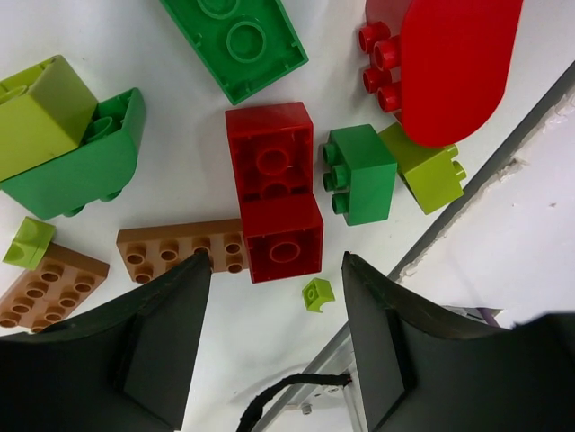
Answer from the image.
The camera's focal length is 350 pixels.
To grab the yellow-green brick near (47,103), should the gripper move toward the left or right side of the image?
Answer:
left
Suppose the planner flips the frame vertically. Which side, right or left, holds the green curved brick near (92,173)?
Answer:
left
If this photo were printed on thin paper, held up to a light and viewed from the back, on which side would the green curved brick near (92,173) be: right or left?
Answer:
right
